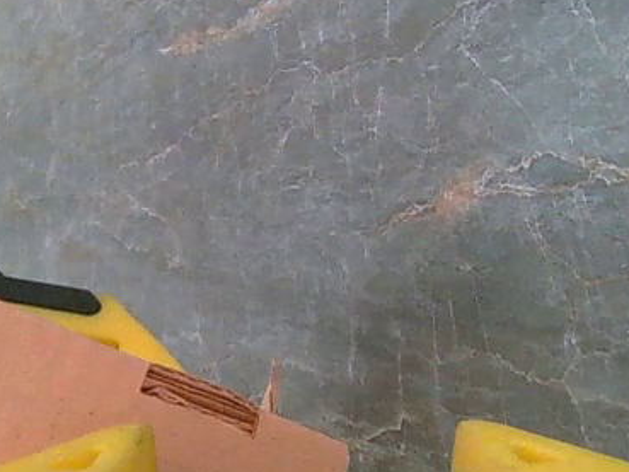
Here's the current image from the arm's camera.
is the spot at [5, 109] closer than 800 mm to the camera Yes
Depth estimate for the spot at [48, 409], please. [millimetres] 93 mm
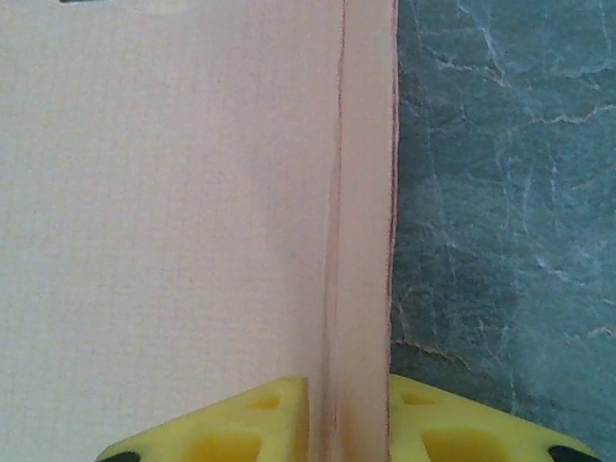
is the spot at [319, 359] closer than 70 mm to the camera No
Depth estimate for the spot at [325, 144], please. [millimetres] 107 mm
